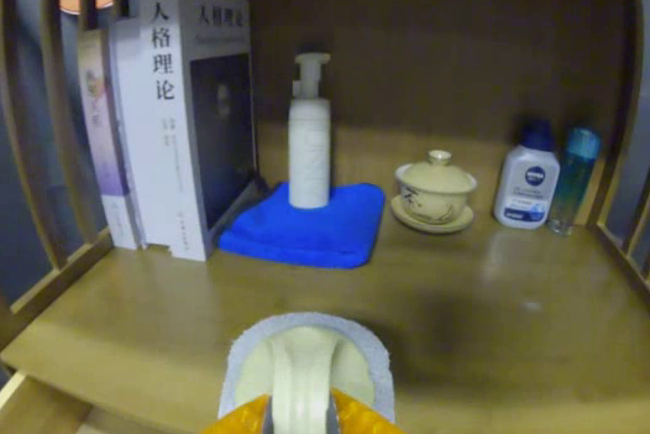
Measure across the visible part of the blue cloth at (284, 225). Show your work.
Actual size ≈ 13.9 cm
Edges: (230, 225), (378, 225)
Size in pixels = 378 − 230 = 148 px
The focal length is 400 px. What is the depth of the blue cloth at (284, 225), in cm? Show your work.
Depth = focal length × actual size / size in pixels = 400 × 13.9 / 148 = 37.6 cm
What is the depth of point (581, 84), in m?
0.326
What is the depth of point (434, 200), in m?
0.365
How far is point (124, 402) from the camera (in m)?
0.206
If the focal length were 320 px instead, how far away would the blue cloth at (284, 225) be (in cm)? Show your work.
Depth = focal length × actual size / size in pixels = 320 × 13.9 / 148 = 30.1 cm
